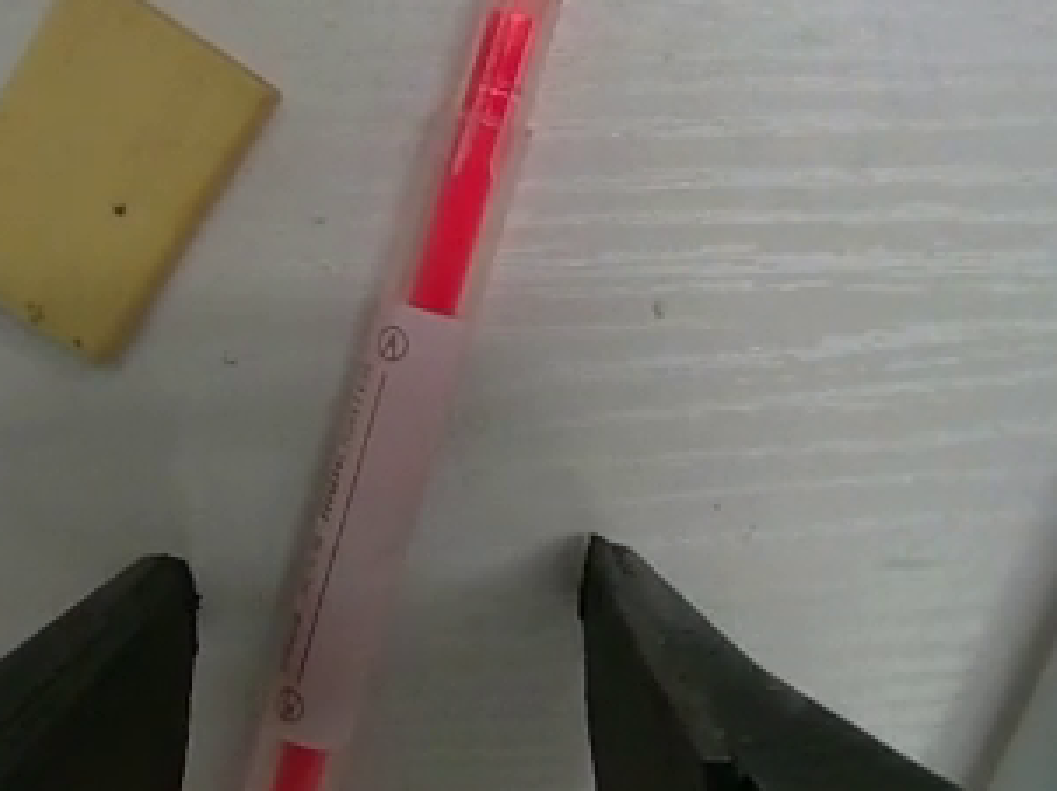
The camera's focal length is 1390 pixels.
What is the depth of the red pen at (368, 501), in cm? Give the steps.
True span ≈ 1.0 cm
Opposite edges: (325, 489), (415, 515)
Span in the image = √((415 − 325)² + (515 − 489)²) = 94 px
Distance = focal length × true span / span in the image = 1390 × 1.0 / 94 = 14.8 cm
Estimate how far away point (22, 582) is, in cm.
15.2
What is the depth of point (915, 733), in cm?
15.4
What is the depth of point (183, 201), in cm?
13.2
